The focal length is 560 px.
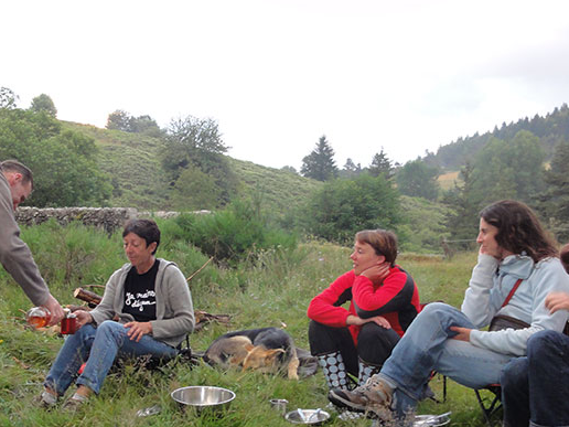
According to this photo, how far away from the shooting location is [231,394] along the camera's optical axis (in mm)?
3674

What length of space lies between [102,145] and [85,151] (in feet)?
54.9

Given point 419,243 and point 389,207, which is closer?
point 389,207

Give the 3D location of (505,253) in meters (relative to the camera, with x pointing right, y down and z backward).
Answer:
(1.41, 0.26, -3.69)

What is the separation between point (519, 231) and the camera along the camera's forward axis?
3636 mm

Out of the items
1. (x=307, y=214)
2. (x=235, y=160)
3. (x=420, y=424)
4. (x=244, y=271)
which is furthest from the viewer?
(x=235, y=160)

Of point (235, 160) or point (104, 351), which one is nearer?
point (104, 351)

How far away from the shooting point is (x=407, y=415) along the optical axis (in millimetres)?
3385

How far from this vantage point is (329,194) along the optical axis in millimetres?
33198

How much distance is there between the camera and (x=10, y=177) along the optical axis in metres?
3.70

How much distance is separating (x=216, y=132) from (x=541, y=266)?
43212 mm

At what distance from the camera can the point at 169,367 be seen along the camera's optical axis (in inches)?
163

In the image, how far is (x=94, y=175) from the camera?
27.0 m

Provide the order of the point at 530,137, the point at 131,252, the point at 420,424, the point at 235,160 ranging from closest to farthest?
1. the point at 420,424
2. the point at 131,252
3. the point at 235,160
4. the point at 530,137

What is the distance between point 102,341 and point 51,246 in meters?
5.13

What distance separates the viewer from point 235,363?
15.4 ft

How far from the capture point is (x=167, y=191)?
37.2 metres

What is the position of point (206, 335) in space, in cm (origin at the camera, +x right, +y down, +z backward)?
(-88, 138, -614)

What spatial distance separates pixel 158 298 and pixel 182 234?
22.2 feet

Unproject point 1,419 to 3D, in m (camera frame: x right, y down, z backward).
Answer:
(-1.74, 1.27, -3.24)

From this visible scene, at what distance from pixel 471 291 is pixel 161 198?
3418 cm

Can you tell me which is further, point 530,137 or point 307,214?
point 530,137

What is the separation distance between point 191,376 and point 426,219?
5443cm
